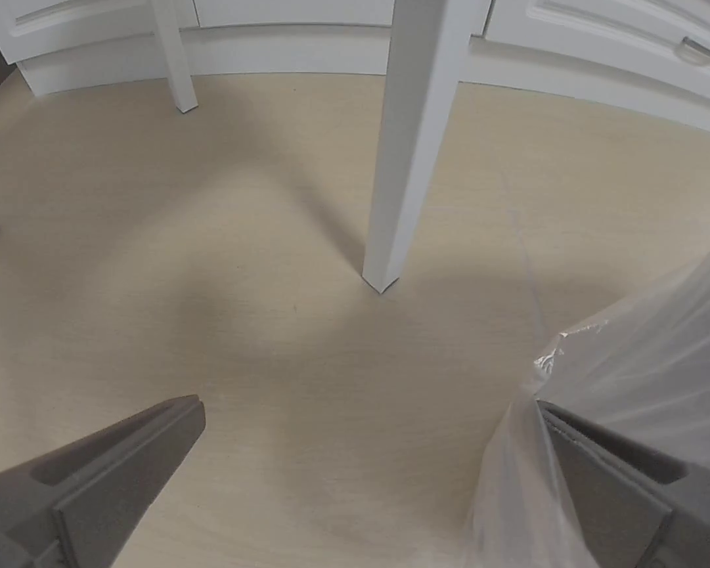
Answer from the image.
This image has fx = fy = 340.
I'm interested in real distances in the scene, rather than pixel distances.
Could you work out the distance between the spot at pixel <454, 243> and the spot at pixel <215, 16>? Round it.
43 centimeters.

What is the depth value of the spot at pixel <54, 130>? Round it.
39 centimeters.

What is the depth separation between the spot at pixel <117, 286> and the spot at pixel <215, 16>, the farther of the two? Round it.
6 centimeters.

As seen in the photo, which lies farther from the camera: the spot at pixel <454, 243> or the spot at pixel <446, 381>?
The spot at pixel <454, 243>.

